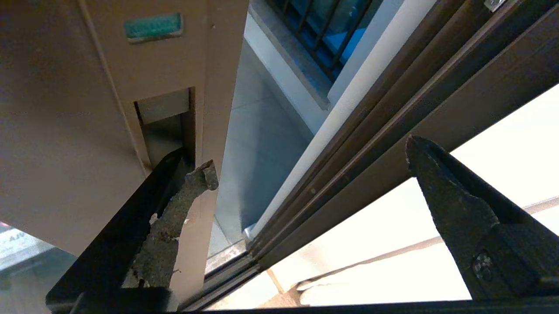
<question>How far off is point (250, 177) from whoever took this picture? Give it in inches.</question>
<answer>Roughly 50 inches from the viewpoint.</answer>
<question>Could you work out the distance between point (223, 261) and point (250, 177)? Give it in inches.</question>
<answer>roughly 15 inches</answer>
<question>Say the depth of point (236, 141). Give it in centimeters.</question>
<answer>Its depth is about 132 centimeters.</answer>
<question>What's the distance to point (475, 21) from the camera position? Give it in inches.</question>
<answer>Approximately 9 inches.</answer>
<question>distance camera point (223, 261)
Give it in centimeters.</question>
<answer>It's about 111 centimeters away.</answer>
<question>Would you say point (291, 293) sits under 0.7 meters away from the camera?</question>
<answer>no</answer>
